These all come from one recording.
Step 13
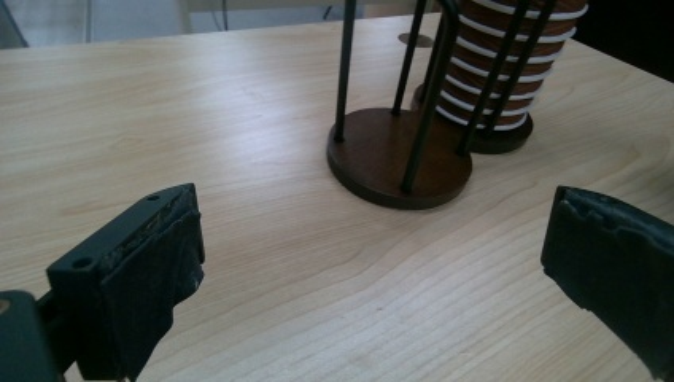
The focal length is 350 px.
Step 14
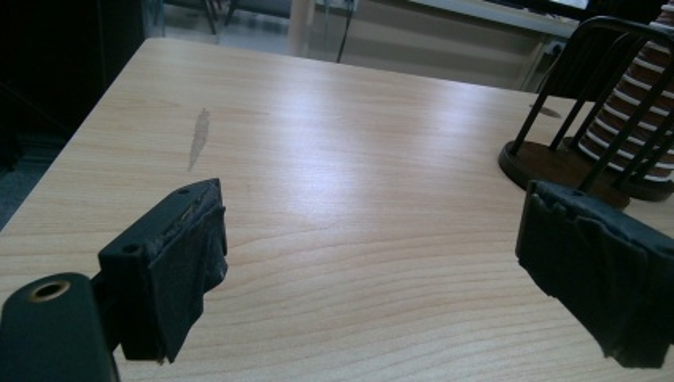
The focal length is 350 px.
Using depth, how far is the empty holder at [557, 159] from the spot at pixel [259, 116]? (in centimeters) 28.0
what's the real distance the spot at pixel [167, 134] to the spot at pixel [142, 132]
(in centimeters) 1.6
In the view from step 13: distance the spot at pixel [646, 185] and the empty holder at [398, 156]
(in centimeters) 20.4
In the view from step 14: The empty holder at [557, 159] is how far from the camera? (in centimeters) 32.7
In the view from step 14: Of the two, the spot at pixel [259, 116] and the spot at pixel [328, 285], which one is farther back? spot at pixel [259, 116]
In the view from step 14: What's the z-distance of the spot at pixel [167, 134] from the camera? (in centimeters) 24.4
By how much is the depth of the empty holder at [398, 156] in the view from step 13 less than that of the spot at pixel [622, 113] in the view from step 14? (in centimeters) 6.3
